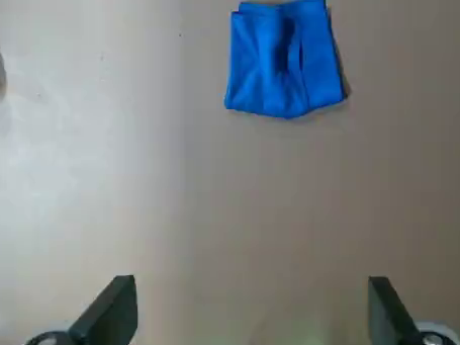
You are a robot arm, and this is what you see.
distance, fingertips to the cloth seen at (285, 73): 40cm.
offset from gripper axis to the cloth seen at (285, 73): Right 2cm, up 11cm.
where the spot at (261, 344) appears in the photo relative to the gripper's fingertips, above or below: Below.
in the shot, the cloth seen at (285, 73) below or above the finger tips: Above.
